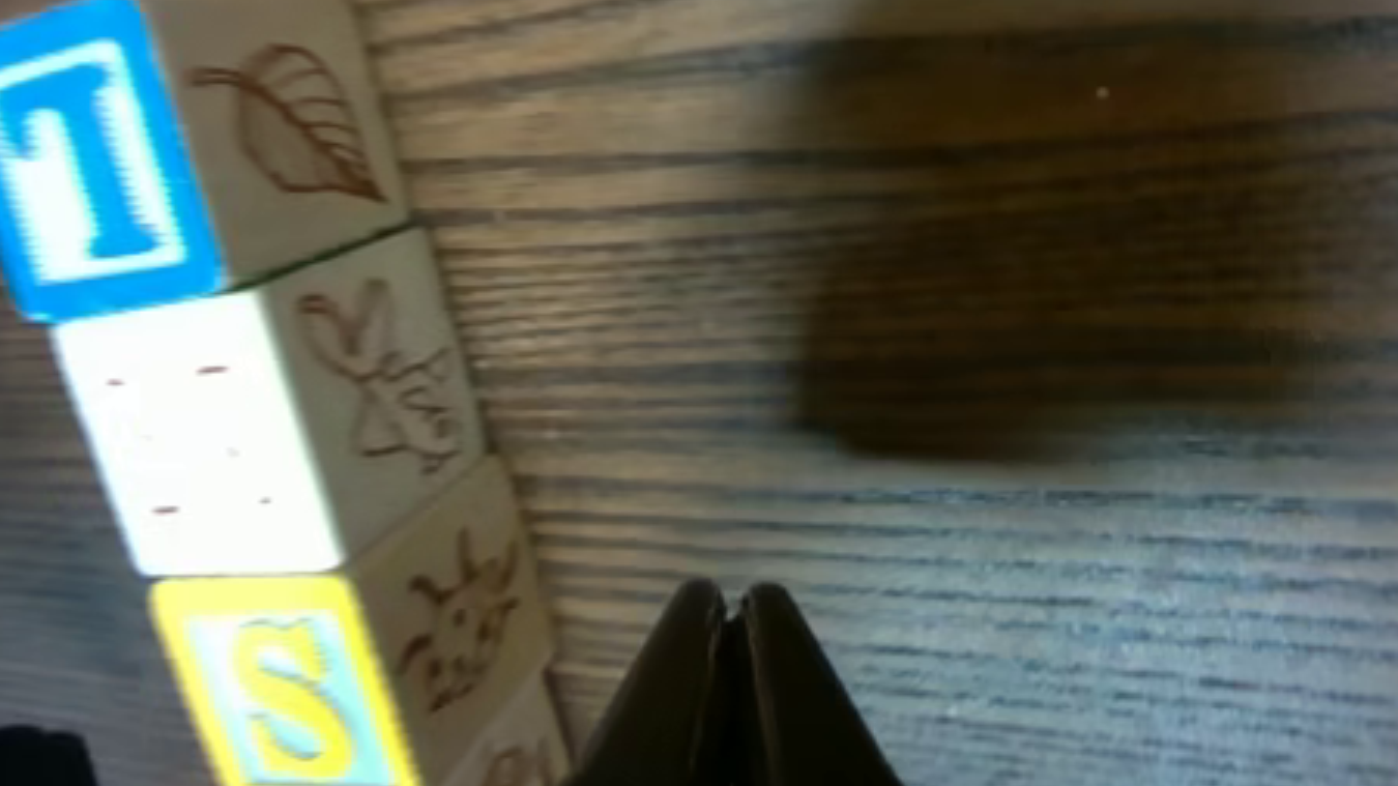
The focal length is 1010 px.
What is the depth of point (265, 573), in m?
0.106
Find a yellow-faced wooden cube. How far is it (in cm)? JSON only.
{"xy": [352, 666], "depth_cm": 10.5}
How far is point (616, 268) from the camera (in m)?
0.117
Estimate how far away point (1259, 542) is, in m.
0.101
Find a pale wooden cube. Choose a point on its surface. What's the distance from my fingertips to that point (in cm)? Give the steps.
Where the fingertips would meet: pixel (725, 639), depth ≈ 9.5 cm
Pale wooden cube: pixel (271, 396), depth ≈ 9.9 cm
Ahead = object depth - fingertip depth = 9.9 - 9.5 = 0.4 cm
Right of the fingertips ≈ -4.5 cm
Down from the fingertips ≈ -2.2 cm
Total distance = √(ahead² + right² + down²) = √(0.4² + (-4.5)² + (-2.2)²) = 5.0 cm
